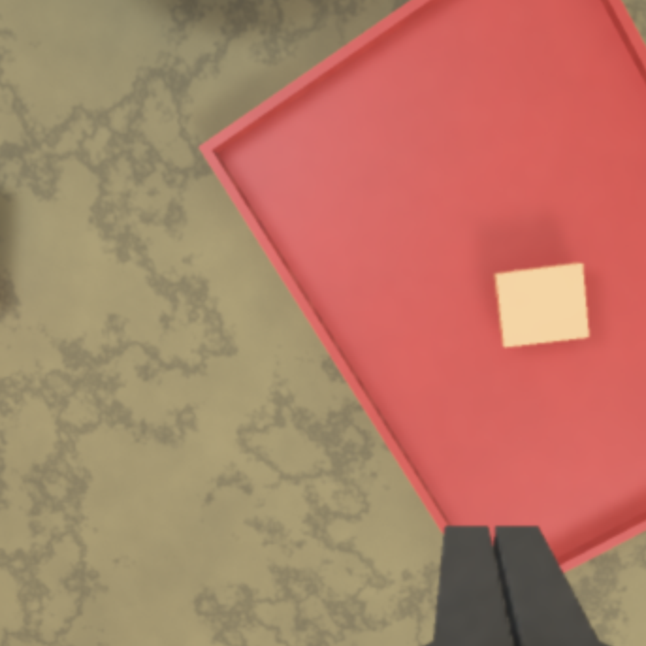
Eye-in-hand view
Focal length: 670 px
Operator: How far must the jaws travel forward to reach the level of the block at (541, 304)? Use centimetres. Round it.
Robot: roughly 23 centimeters
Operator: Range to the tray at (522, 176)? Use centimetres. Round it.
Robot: roughly 33 centimeters
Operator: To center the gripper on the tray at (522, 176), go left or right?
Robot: right
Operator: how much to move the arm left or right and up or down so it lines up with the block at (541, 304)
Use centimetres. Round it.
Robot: right 5 centimeters, up 2 centimeters
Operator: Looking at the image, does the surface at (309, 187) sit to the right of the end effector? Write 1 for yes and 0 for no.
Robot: 0
